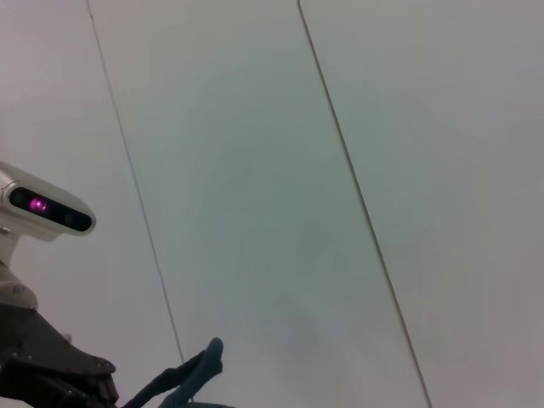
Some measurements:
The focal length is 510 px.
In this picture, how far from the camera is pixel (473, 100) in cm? 47.4 cm
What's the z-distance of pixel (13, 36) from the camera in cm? 100.1 cm
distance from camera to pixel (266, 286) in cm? 63.2 cm
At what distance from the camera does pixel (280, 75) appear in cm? 59.5 cm
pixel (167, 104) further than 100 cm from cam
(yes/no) No
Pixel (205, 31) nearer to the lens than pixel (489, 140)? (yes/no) No
